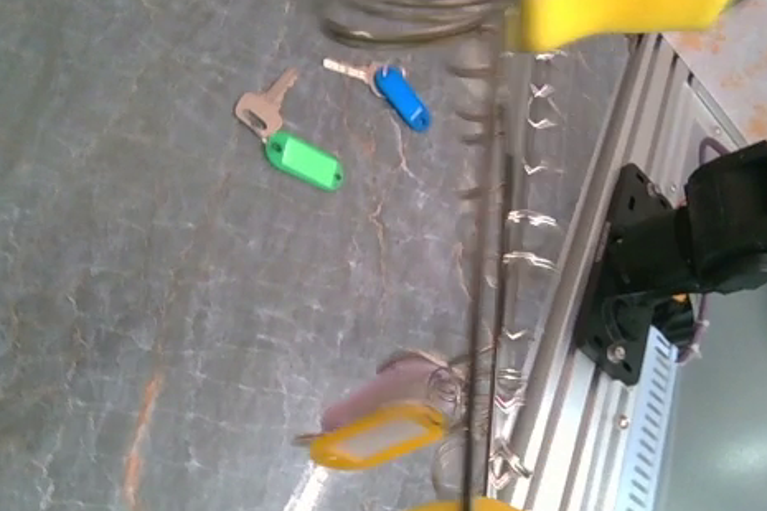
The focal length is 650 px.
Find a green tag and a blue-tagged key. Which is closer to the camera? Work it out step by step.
Green tag: pixel (287, 152), depth ≈ 35.5 cm
Blue-tagged key: pixel (383, 78), depth ≈ 41.5 cm
Depths: 35.5 < 41.5
Closer to the camera: green tag
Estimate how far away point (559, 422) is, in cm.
44.5
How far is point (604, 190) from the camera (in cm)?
55.2
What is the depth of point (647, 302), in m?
0.516
